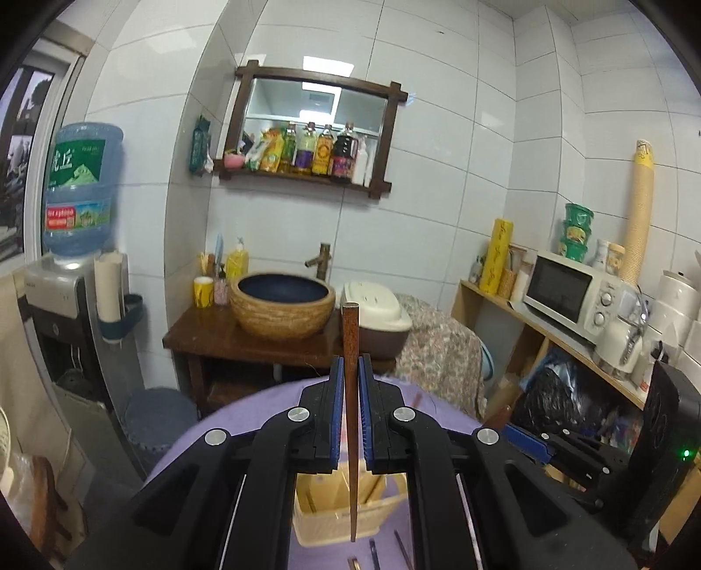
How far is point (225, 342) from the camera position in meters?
0.782

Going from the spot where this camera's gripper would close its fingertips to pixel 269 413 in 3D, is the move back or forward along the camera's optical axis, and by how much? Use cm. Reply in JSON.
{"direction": "forward", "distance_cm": 40.2}

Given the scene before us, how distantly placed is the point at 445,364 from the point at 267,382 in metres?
0.701

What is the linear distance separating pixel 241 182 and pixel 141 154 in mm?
495

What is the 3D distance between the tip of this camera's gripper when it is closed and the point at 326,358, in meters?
0.716

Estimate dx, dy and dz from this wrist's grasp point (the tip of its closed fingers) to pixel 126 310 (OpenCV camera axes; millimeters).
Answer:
(-657, 13, 449)

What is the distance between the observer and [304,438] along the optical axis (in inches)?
2.90

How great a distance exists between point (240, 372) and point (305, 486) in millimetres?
867

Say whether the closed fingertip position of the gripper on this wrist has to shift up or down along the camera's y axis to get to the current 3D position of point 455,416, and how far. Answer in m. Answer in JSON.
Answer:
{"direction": "down", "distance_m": 0.281}

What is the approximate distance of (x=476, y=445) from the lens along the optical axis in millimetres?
61

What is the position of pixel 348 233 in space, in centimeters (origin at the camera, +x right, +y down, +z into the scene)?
(-1.6, -27.1, 118.0)

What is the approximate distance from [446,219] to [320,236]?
62.1 cm

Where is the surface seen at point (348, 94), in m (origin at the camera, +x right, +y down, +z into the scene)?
(-0.012, -0.894, 0.960)

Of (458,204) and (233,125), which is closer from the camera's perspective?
(233,125)

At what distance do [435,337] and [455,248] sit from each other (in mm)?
603

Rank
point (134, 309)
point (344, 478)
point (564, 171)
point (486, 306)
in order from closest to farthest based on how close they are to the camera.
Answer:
point (344, 478)
point (134, 309)
point (564, 171)
point (486, 306)

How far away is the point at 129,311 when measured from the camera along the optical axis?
580 mm

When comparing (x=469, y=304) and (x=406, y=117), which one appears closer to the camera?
(x=406, y=117)

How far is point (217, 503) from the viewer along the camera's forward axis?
47mm

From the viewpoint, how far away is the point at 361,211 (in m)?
1.157

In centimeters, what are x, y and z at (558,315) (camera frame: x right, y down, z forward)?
(79.6, 8.1, 80.8)

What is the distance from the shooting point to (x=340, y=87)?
37.01 inches

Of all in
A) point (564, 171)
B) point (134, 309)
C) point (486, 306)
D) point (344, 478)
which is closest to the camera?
point (344, 478)

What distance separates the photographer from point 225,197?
102.2 centimetres

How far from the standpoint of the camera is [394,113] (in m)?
0.993

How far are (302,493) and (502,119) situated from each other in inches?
68.31

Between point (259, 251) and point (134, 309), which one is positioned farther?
point (259, 251)
